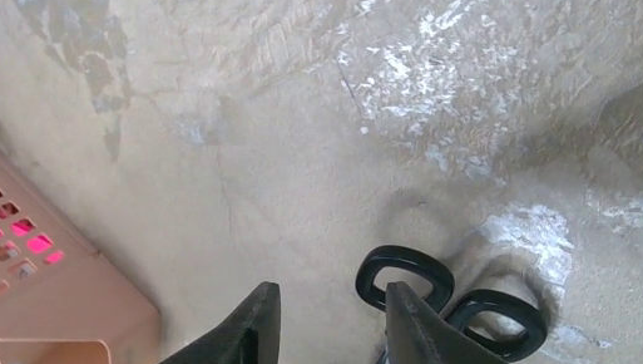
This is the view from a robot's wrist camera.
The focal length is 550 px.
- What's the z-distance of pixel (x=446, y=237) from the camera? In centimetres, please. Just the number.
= 18.4
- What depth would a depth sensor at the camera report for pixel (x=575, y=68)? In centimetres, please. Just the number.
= 13.5
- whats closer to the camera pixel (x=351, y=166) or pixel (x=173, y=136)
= pixel (x=351, y=166)
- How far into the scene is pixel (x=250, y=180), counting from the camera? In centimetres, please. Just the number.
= 24.2
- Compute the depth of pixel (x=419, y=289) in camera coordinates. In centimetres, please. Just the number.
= 19.8
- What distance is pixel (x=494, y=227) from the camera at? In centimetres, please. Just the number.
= 17.0
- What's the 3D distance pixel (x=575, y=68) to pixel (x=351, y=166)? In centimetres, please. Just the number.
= 8.5
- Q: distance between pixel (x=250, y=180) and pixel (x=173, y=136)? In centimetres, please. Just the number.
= 5.1
